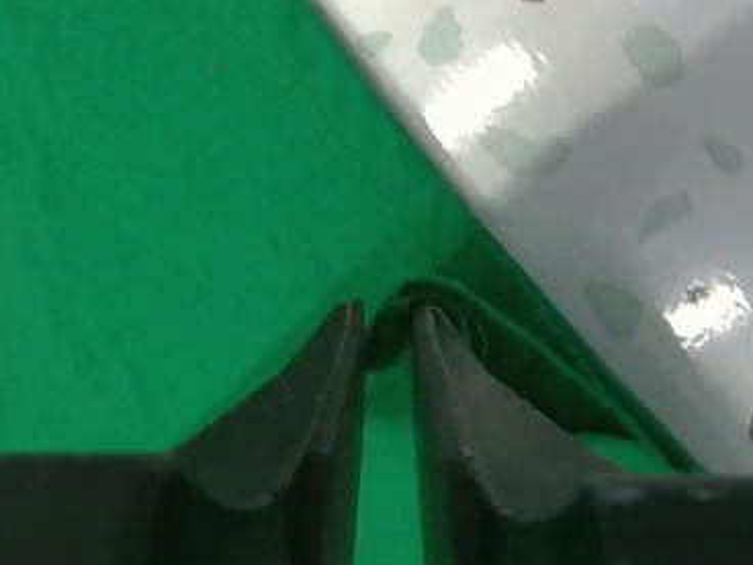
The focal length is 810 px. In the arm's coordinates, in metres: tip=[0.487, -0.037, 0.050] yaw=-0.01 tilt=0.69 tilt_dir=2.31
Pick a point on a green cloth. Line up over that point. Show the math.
Green cloth: pixel (60, 168)
Going straight down, the gripper lands at: (462, 254)
Offset right in the image: about -0.127 m
Offset up in the image: about 0.000 m
Image right, in the arm's axes = (cos(yaw), sin(yaw)) = (cos(-0.01), sin(-0.01)) = (1.000, -0.010)
Image up, in the arm's axes = (-sin(yaw), cos(yaw)) = (0.010, 1.000)
Move = offset right * image right + offset up * image up = -0.127 * (1.000, -0.010) + 0.000 * (0.010, 1.000) = (-0.127, 0.001) m
New position = tip + move = (0.487, -0.037) + (-0.127, 0.001) = (0.360, -0.036) m
Length of the move = sqrt((-0.127)^2 + 0.001^2) = 0.127 m
Already lined up (within 0.02 m)? 0.127 >= 0.02, so no
